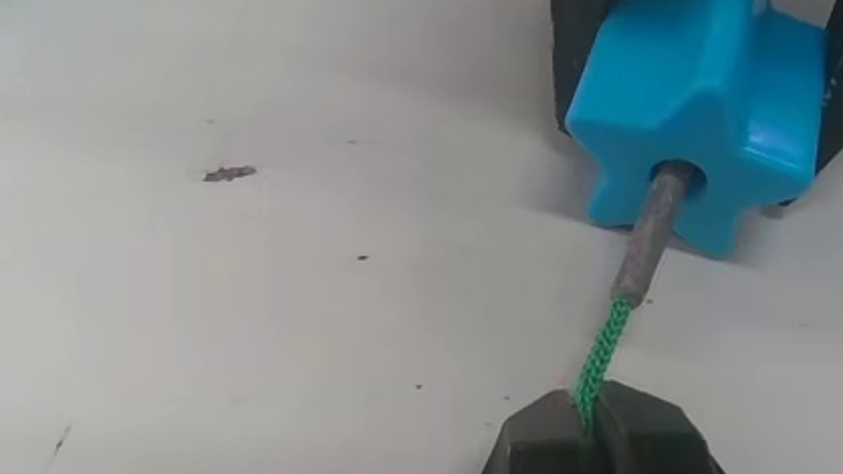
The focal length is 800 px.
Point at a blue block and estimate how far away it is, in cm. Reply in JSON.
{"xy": [704, 79], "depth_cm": 9.2}
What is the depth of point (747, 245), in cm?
11.6
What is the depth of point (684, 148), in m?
0.097
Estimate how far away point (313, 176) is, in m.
0.118
